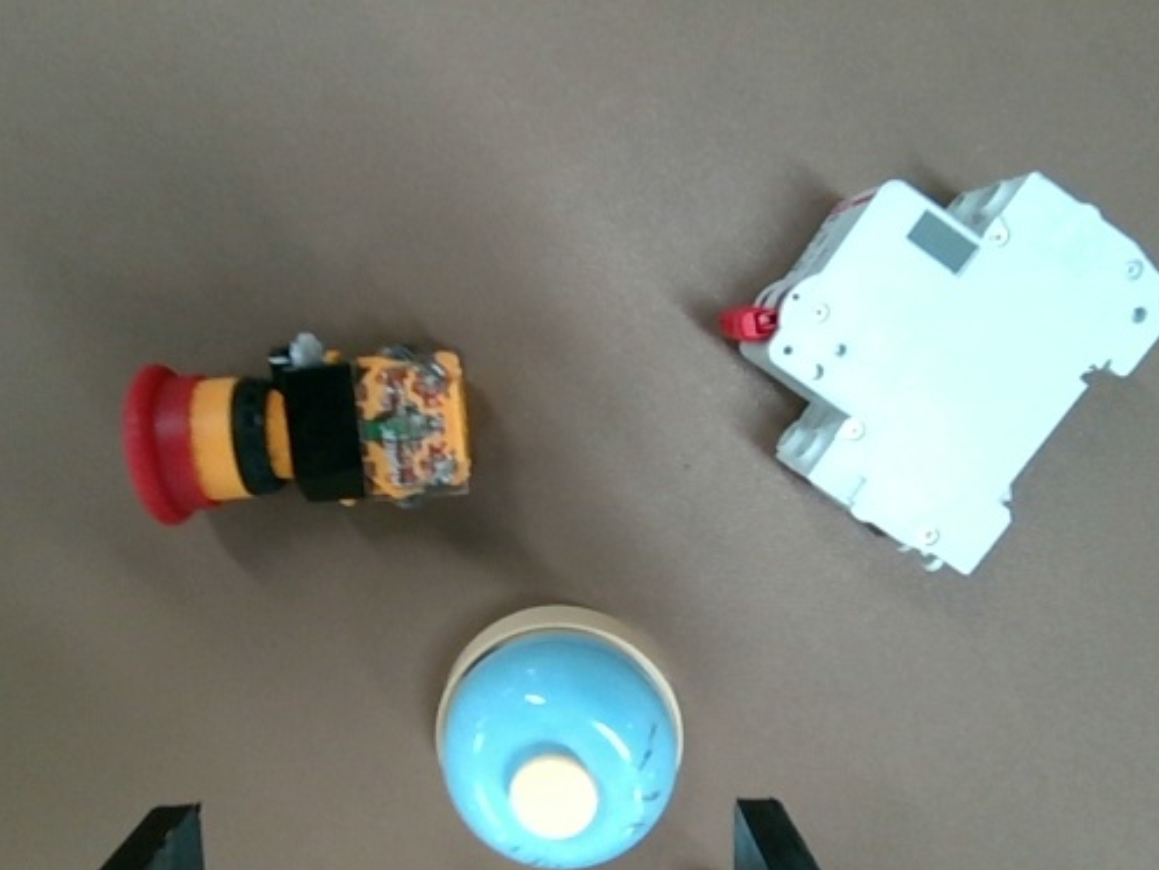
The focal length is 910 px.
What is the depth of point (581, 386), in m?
0.228
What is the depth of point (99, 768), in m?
0.255
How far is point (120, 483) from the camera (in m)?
0.239
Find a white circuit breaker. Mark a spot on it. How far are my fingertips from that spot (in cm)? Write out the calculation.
Where the fingertips would meet: pixel (468, 817), depth ≈ 16.4 cm
White circuit breaker: pixel (933, 332), depth ≈ 18.7 cm
Forward = object depth - fingertip depth = 18.7 - 16.4 = 2.3 cm
Right of the fingertips ≈ 9.6 cm
Down from the fingertips ≈ -9.2 cm
Distance = √(forward² + right² + down²) = √(2.3² + 9.6² + (-9.2)²) = 13.5 cm
